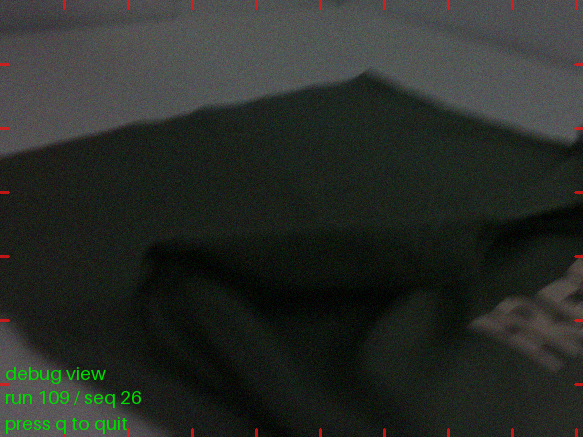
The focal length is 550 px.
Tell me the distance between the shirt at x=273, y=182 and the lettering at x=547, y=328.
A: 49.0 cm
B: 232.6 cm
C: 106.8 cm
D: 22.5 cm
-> D: 22.5 cm
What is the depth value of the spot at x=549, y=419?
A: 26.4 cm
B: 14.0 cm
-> A: 26.4 cm
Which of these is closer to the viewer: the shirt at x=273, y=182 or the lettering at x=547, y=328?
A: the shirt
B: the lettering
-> B: the lettering
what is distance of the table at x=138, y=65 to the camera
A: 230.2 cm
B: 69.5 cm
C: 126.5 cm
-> B: 69.5 cm
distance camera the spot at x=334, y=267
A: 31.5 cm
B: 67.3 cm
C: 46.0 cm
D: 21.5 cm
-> A: 31.5 cm
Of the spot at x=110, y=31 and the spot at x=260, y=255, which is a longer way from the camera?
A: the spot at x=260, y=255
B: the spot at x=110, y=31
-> B: the spot at x=110, y=31
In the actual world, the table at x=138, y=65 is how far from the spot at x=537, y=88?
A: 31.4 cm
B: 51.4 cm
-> B: 51.4 cm
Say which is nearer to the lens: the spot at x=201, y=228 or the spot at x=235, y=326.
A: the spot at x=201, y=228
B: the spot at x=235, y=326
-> B: the spot at x=235, y=326
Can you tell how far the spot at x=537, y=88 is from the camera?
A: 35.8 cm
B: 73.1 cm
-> B: 73.1 cm
